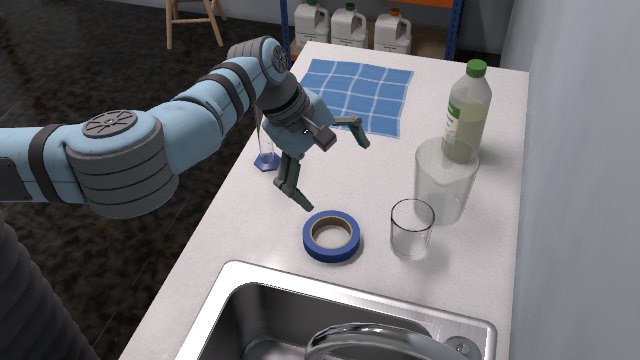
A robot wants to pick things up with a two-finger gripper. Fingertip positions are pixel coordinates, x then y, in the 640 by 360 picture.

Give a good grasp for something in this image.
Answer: [[384, 231], [432, 243]]

